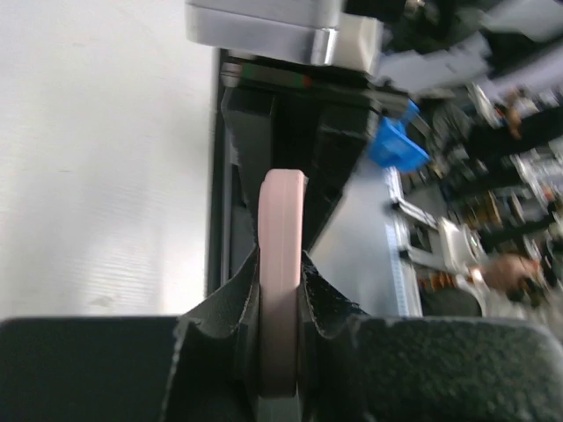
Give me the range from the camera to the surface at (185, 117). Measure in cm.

46.6 centimeters.

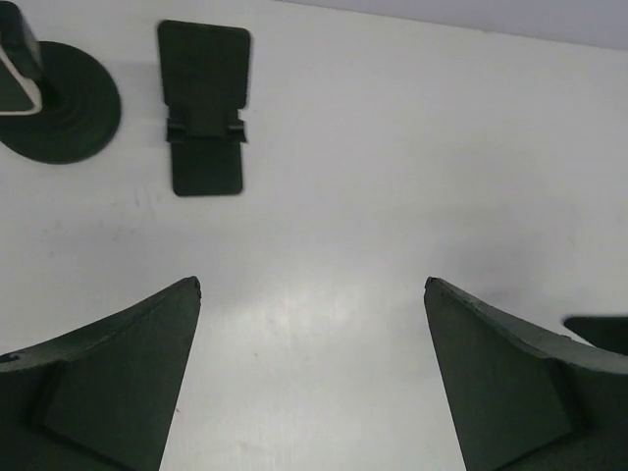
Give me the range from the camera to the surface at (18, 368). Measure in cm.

6.4 centimeters.

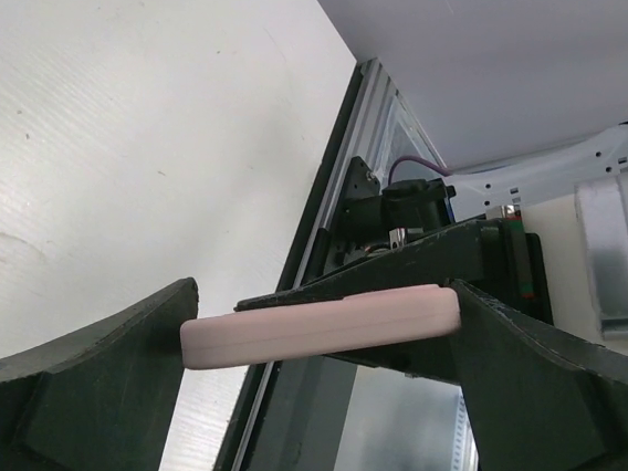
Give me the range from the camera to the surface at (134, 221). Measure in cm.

34.9 centimeters.

